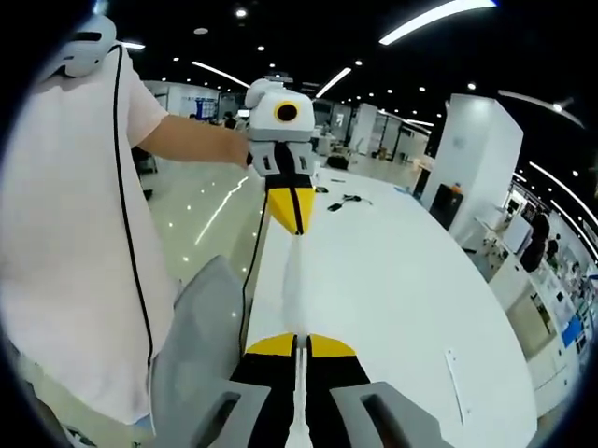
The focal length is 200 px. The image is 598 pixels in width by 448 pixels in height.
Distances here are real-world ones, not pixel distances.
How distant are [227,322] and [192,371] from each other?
0.533ft

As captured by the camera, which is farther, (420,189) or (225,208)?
(420,189)

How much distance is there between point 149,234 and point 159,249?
43 mm

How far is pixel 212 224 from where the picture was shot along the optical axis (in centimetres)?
255.7

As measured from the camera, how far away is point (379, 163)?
5948mm

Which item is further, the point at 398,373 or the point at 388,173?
the point at 388,173

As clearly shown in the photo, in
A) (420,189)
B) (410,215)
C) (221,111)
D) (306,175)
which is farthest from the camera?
(221,111)

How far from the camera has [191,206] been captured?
283.8cm

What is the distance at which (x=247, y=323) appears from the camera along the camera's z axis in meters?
0.46

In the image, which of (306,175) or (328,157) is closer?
(306,175)

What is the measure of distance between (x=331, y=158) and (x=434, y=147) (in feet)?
9.63

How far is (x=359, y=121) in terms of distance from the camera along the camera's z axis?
18.583 ft

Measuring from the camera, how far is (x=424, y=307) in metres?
0.57

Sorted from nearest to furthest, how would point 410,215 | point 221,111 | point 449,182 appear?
point 410,215 < point 449,182 < point 221,111

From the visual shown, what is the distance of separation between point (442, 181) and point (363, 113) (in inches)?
178.21

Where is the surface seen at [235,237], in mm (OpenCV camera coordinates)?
(-806, -49, 2418)

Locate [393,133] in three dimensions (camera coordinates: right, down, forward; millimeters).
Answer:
(3337, -3817, 5673)

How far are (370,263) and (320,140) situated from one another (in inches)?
209.47

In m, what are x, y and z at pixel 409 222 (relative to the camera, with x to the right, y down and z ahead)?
(0.693, -0.119, 1.105)

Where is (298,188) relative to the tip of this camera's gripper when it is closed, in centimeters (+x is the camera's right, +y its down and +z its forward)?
(-1.3, -11.6, 9.2)

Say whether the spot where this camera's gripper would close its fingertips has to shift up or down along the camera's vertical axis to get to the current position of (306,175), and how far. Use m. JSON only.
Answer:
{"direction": "up", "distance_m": 0.135}

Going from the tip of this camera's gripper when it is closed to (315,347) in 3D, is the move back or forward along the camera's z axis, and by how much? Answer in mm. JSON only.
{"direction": "back", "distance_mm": 36}

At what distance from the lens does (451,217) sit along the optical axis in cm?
222.3

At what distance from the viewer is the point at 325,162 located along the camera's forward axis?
16.724 feet

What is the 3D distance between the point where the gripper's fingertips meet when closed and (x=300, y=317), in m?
0.39

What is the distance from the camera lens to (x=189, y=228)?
2.40 m

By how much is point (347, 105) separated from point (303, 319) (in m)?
7.25
